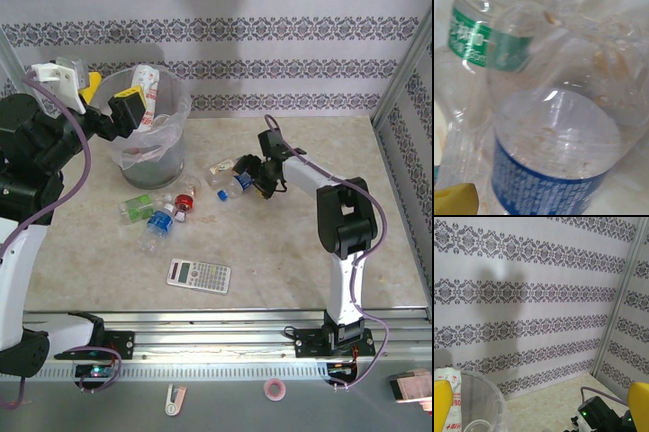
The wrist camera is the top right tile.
Relative to the claw's center line in the wrist camera, how far up or down is the blue-labelled bottle at (553, 165)? A correction of 2 cm up.
How far off is the blue-labelled bottle at (553, 165) from whoever took this picture? About 8 cm.
